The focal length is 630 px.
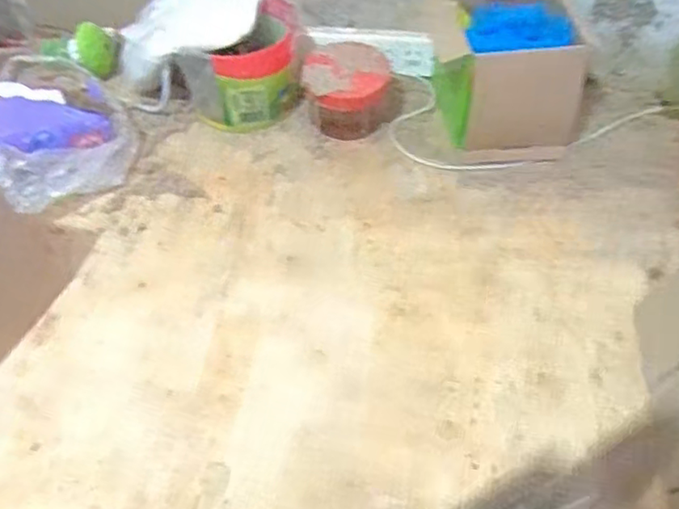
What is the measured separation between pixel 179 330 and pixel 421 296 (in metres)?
0.250

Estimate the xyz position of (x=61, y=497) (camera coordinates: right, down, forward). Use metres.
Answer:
(-0.235, 0.206, 0.530)

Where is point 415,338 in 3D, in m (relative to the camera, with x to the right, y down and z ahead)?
(0.076, 0.084, 0.625)

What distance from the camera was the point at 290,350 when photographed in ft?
2.006

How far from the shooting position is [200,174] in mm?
760

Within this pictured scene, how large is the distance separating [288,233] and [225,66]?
0.698ft

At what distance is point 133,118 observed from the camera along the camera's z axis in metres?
0.796

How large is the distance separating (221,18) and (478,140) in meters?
0.365

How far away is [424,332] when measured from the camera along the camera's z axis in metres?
0.630

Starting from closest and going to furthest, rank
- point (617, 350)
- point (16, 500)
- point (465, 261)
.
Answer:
1. point (16, 500)
2. point (617, 350)
3. point (465, 261)

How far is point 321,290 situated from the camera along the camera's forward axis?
65.3 centimetres

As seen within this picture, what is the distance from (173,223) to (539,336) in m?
0.416

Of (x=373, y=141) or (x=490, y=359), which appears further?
(x=373, y=141)

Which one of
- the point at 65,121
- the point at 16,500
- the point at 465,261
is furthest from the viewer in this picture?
the point at 65,121

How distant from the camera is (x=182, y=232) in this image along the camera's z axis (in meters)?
0.707

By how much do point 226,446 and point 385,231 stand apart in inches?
11.22

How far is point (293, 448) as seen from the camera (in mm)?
552

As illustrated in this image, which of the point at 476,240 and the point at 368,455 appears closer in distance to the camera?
the point at 368,455

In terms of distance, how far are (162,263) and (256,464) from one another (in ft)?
0.827

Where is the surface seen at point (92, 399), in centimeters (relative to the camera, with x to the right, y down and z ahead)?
(-23.2, 13.6, 58.8)

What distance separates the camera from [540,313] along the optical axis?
641mm

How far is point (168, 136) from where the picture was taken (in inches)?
31.51

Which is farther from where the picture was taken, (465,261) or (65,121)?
(65,121)
